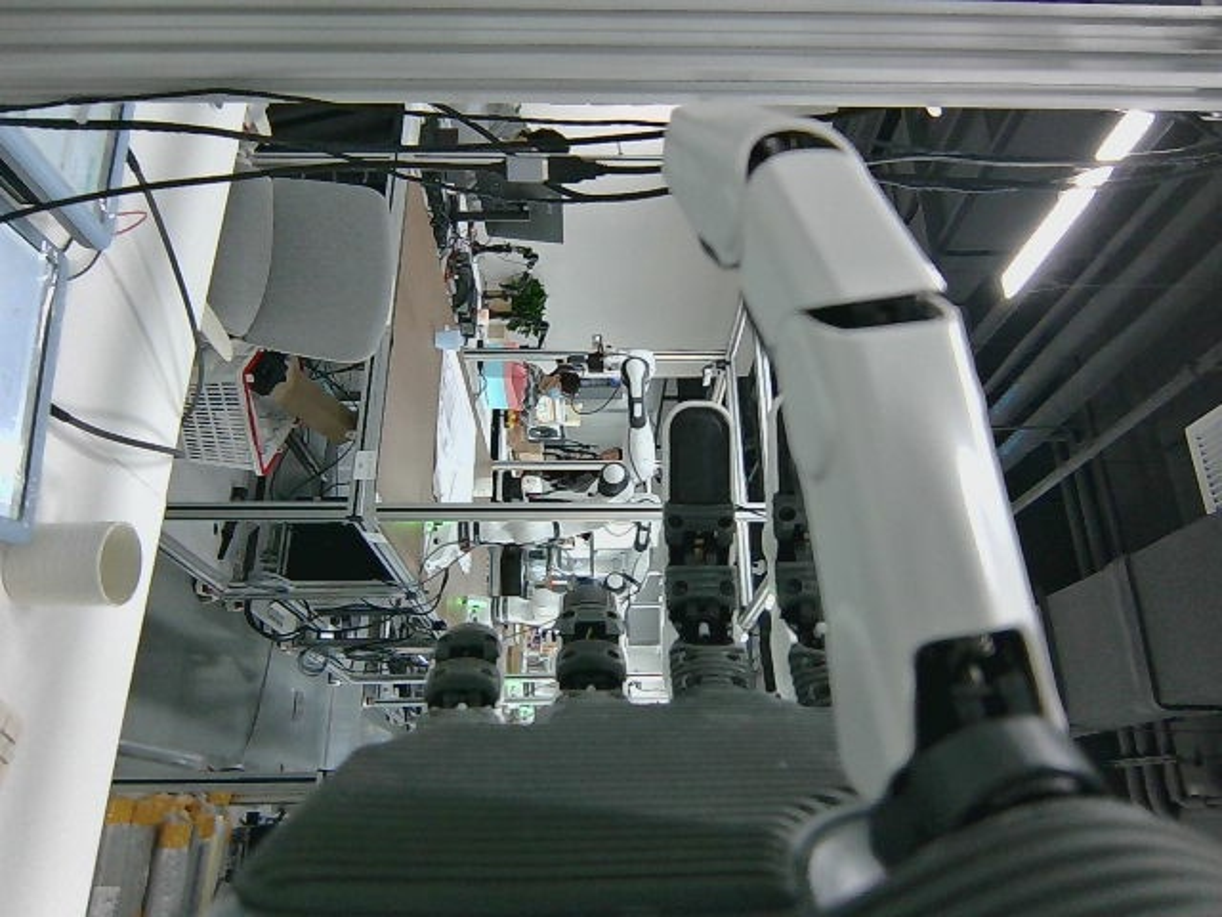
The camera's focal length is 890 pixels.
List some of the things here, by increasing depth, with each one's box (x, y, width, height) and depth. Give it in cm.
- white cylinder: [0, 522, 143, 84], 83.0 cm
- gray chair: [208, 178, 187, 185], 180.3 cm

